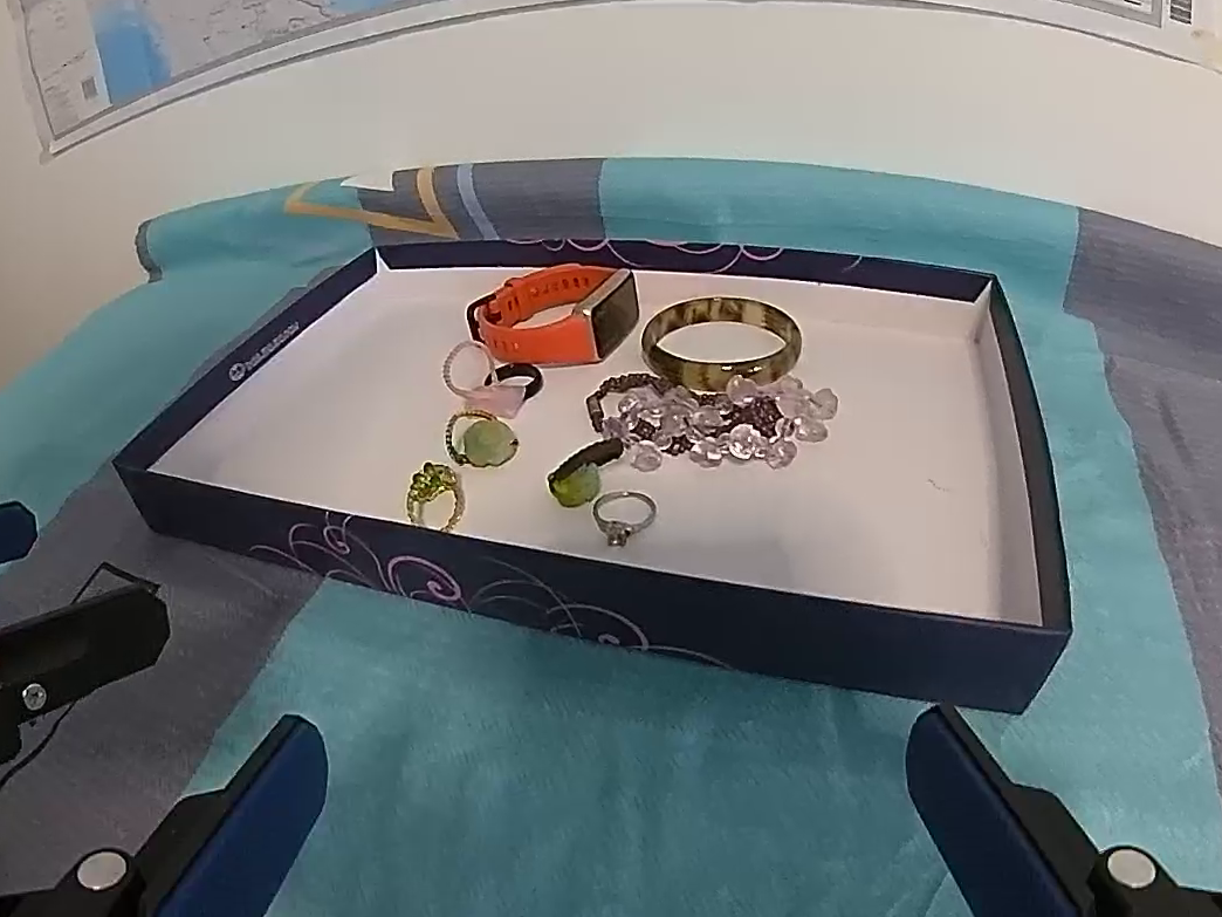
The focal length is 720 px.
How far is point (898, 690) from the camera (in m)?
0.153
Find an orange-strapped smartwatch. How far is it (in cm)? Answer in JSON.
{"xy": [604, 305], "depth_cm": 26.7}
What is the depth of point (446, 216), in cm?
40.2
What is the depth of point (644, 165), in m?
0.352
